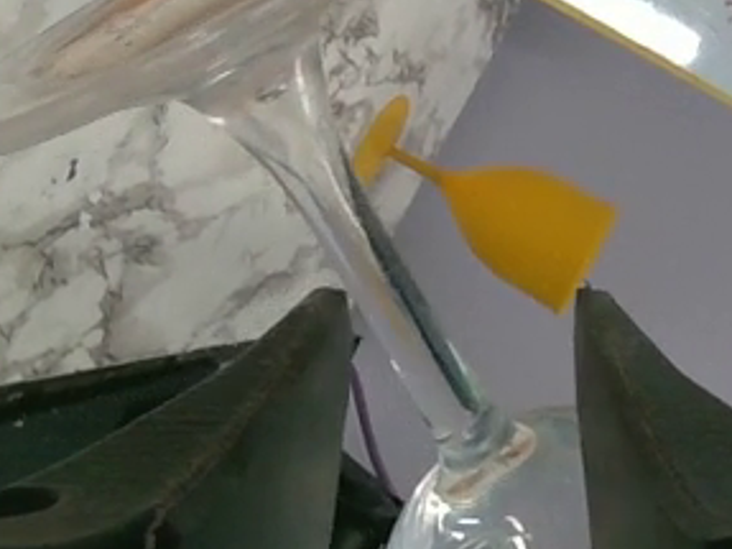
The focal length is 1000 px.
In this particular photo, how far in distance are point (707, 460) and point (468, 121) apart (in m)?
0.841

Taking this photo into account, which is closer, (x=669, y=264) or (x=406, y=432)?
(x=669, y=264)

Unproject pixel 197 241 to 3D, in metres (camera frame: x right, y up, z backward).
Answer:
(-0.082, 0.017, -0.510)

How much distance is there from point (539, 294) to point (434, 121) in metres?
0.211

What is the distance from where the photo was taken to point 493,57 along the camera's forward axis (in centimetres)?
89.6

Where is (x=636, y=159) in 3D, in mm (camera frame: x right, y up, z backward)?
(240, 101, -863)

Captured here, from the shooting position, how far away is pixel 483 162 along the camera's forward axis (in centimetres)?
90.0

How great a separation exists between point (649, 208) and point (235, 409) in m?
0.810

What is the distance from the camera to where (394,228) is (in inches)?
36.17

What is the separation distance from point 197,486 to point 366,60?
51.5 cm

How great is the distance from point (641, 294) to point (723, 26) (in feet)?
0.929

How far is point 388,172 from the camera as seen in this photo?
0.755m

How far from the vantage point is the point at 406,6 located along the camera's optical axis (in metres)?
0.588

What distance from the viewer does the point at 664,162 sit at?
856 millimetres

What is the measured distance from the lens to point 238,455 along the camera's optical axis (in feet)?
0.293

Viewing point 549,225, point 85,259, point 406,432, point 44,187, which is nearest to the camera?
point 44,187

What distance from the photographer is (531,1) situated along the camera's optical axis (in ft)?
2.901

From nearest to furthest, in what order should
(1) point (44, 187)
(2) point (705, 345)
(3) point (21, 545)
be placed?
1. (3) point (21, 545)
2. (1) point (44, 187)
3. (2) point (705, 345)

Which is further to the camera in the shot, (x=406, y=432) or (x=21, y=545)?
(x=406, y=432)

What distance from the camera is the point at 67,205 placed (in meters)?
0.383

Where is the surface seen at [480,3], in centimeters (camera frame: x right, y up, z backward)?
(8.5, 20.2, -73.0)

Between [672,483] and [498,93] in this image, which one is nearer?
[672,483]

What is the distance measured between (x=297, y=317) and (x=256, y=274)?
0.489m
